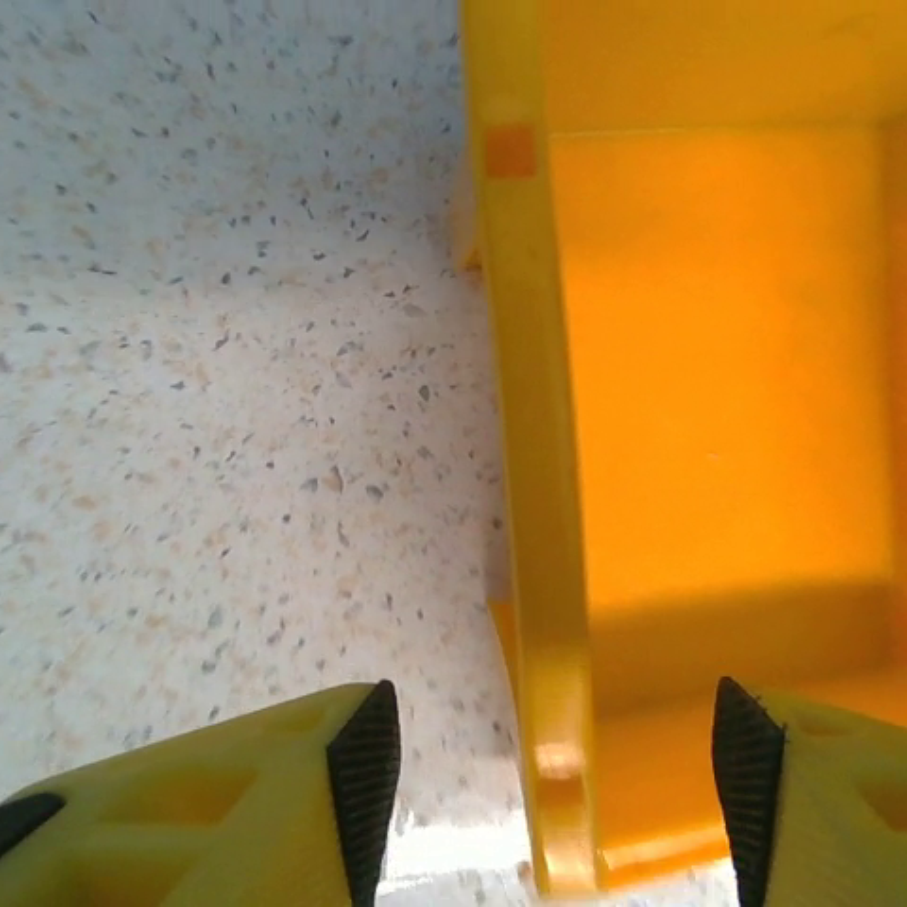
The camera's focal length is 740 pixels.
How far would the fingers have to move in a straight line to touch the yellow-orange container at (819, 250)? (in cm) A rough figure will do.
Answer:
14 centimeters.
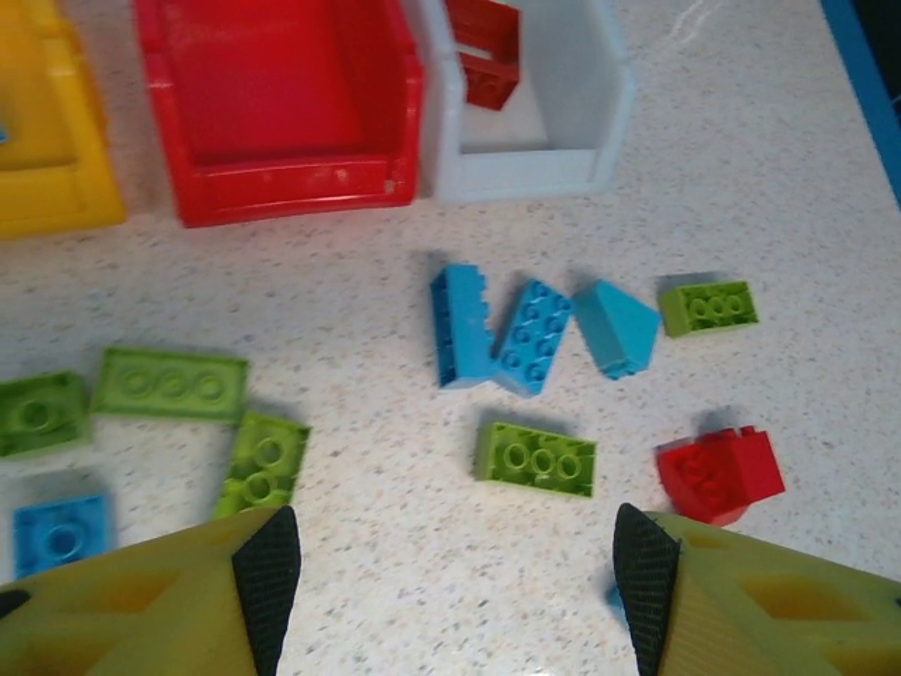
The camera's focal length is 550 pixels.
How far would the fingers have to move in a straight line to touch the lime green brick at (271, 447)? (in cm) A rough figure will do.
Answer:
18 centimeters.
